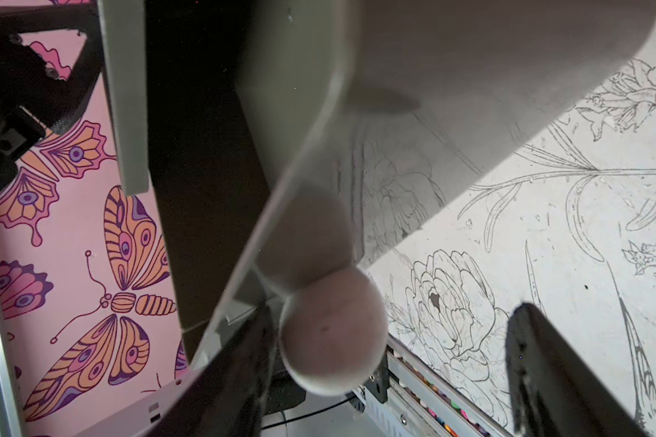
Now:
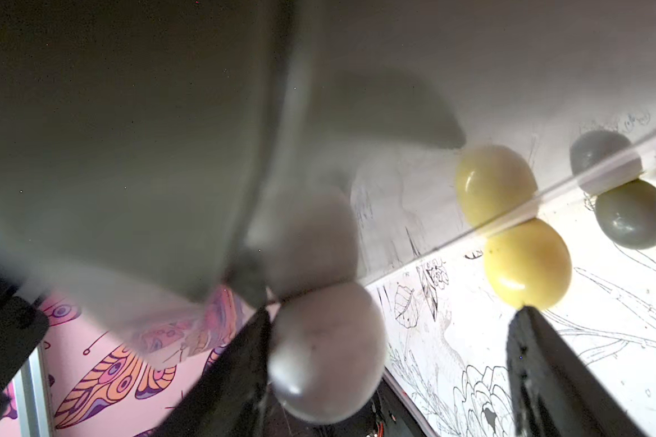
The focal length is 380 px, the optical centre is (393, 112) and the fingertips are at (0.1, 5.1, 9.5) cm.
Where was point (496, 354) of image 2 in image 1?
[435, 241]
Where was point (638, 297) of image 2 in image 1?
[524, 144]
